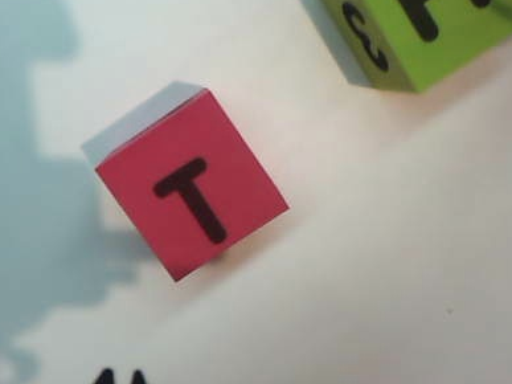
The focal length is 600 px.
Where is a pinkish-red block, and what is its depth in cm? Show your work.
Location: (187, 179)
Opposite edges: (149, 126), (231, 244)
Apparent size = √((231 - 149)² + (244 - 126)²) = 144 px
Real size ≈ 5.2 cm
Distance from the camera = focal length × real size / apparent size = 600 × 5.2 / 144 = 21.7 cm
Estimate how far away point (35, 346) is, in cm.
27.5
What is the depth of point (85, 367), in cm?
27.6
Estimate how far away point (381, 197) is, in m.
0.263
